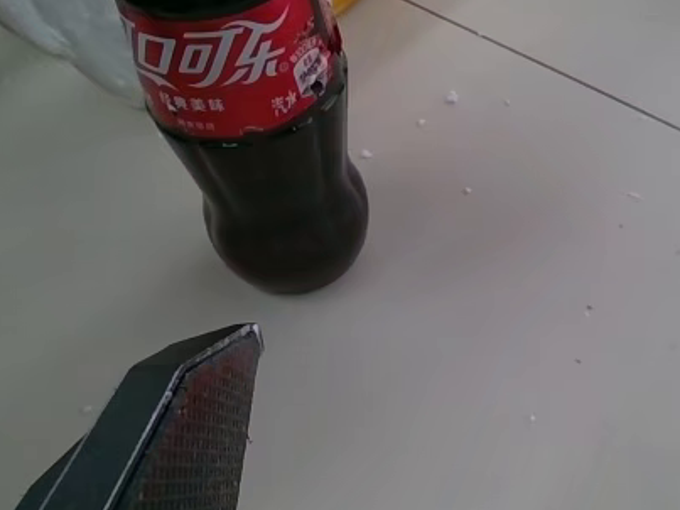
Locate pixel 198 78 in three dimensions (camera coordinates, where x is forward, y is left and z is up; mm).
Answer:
(175, 35, 44)

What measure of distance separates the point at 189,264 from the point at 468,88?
0.15 m

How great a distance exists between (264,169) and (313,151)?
0.051 feet

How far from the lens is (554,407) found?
0.704ft

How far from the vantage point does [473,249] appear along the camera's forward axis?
260mm

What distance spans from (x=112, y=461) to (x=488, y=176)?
0.24 meters

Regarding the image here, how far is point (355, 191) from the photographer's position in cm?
25.0

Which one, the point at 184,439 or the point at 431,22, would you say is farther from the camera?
the point at 431,22

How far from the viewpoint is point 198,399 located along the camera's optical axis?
0.08 meters

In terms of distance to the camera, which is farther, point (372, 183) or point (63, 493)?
point (372, 183)

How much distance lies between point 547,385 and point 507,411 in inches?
0.67

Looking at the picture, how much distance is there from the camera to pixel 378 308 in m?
0.25

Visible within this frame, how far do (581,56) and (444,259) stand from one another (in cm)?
14.1

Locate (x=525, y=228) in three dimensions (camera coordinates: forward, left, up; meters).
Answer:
(0.264, -0.074, 0.010)

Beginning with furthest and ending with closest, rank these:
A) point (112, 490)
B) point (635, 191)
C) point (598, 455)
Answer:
point (635, 191), point (598, 455), point (112, 490)

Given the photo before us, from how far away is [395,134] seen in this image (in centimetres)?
30.0

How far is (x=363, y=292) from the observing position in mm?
253

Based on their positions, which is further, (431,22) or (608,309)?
(431,22)

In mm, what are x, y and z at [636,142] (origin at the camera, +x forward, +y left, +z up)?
(287, -130, 49)

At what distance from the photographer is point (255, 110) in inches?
7.20

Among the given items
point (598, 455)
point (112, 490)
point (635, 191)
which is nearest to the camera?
point (112, 490)

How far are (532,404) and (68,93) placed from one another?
25.7 cm

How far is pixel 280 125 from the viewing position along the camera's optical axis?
0.618 ft
